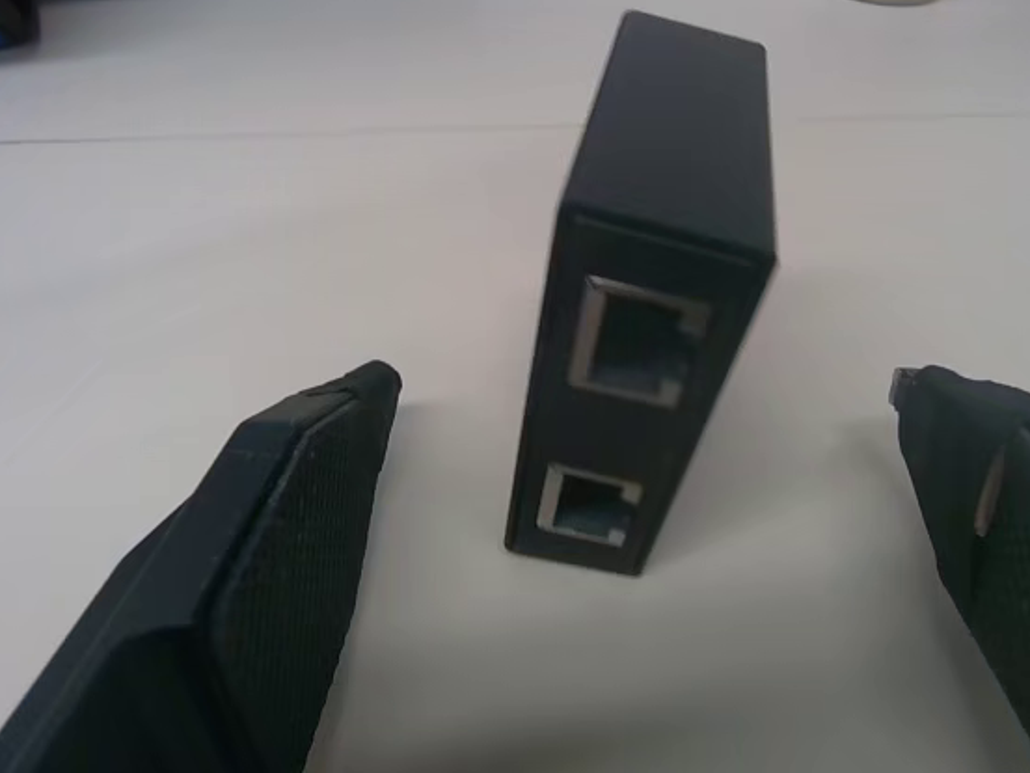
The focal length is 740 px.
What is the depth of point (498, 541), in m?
0.101
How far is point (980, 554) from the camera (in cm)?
7.6
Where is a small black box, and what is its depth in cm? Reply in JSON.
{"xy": [645, 300], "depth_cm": 6.9}
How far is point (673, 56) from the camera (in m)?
0.088
